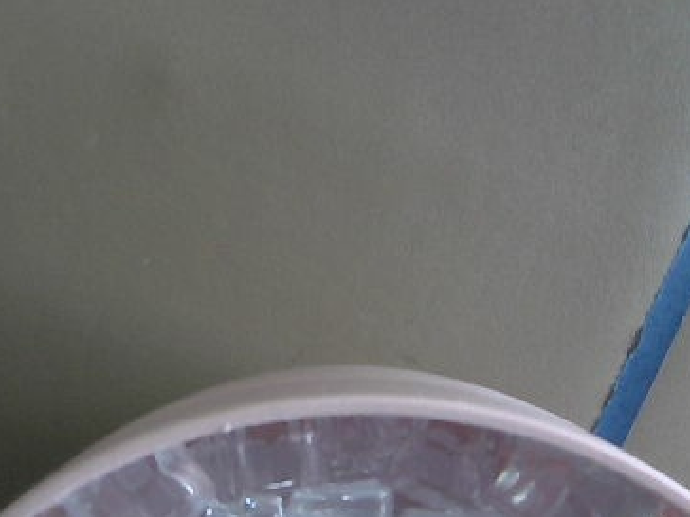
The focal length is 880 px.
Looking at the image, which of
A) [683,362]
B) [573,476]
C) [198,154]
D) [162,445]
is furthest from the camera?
[683,362]

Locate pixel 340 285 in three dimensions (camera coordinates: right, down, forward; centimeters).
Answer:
(-0.1, 0.8, 25.3)

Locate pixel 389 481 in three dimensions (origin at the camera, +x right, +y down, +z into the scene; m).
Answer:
(0.010, 0.051, 0.207)

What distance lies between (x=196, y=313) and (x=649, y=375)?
0.133 metres

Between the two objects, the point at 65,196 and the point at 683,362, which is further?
the point at 683,362

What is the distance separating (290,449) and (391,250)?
7.1cm

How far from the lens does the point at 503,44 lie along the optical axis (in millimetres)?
241

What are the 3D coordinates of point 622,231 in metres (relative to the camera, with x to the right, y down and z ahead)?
(0.079, -0.008, 0.254)

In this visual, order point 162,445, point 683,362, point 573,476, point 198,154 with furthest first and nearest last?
point 683,362 → point 198,154 → point 573,476 → point 162,445

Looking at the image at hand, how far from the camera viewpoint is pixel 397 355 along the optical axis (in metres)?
0.258

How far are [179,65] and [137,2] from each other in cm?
2.0

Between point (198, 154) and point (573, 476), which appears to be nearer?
point (573, 476)

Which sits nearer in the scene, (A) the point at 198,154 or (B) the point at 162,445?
(B) the point at 162,445

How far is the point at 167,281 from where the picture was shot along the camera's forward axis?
0.250 meters

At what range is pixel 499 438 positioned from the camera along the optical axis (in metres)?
0.204

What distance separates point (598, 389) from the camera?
26.4 centimetres

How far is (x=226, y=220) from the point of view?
0.811 feet

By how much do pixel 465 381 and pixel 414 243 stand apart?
0.141 ft

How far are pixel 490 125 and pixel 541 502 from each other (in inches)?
4.01

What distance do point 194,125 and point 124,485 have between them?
0.098 m

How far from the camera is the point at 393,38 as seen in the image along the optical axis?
0.239m

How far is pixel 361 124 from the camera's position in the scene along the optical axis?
0.244 meters

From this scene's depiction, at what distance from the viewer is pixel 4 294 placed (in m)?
0.248
